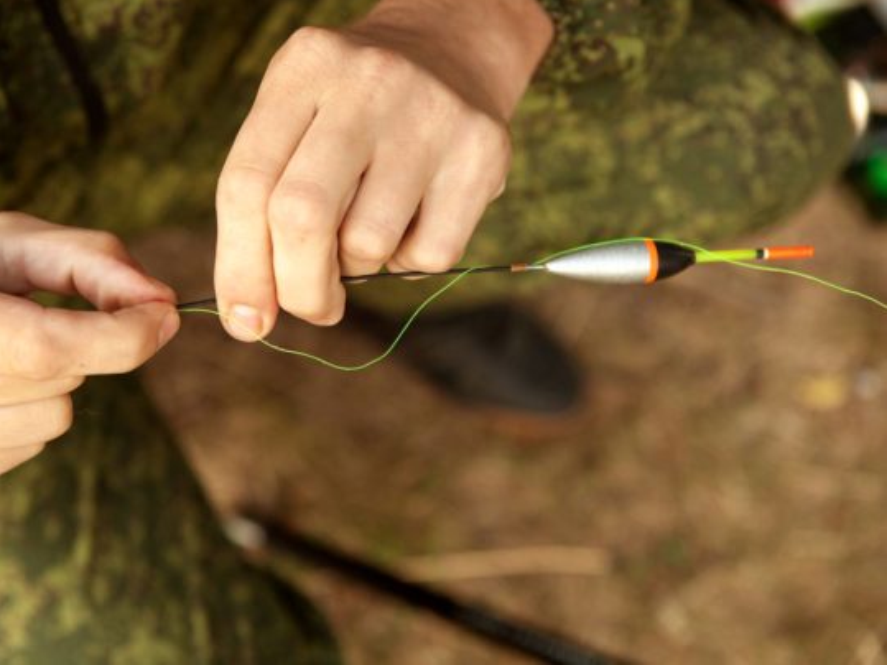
(1) I'm about to grab the fishing float at 603,262. How wide is it?
Solution: 1.4 centimeters
